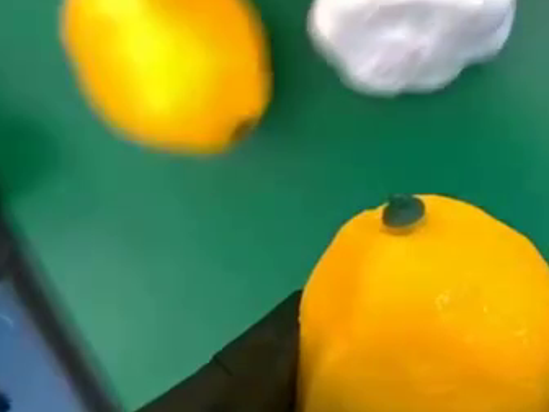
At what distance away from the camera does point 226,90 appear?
0.154m

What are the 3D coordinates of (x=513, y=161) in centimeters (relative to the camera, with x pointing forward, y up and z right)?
(17.1, 1.5, 8.1)

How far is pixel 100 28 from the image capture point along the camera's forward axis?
0.155m

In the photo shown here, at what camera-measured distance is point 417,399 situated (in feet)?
0.224

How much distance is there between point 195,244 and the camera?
214 mm

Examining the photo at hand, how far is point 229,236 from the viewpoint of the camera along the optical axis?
209mm

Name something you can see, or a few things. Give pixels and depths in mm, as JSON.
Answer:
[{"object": "yellow lemon", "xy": [430, 332], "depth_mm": 70}]

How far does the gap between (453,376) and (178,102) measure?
112mm

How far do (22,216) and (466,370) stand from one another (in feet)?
0.694

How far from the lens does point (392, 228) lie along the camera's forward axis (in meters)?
0.083

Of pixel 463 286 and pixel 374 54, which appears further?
pixel 374 54

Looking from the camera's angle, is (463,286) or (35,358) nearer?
(463,286)

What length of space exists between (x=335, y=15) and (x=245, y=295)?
11.5cm

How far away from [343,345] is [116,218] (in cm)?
16.5

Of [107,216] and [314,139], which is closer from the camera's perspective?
[314,139]

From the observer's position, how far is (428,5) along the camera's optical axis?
4.98 inches

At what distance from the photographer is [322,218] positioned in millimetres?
196

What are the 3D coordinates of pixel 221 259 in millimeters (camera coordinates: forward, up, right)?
(212, -21, -20)
